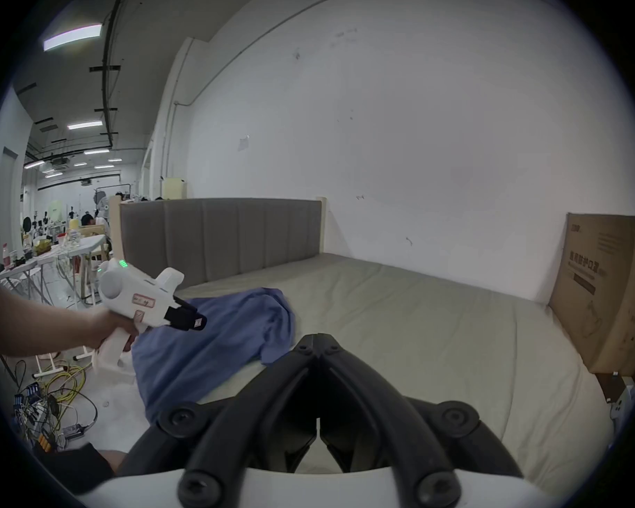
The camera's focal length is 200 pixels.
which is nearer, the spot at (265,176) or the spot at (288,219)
Looks like the spot at (288,219).

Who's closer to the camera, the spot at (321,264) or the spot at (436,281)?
The nearer one is the spot at (436,281).

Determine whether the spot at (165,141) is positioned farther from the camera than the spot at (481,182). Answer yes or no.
Yes.

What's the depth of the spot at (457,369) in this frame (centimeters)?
It's roughly 32.7 cm from the lens.

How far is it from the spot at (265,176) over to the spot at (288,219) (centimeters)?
Approximately 87.6 cm.

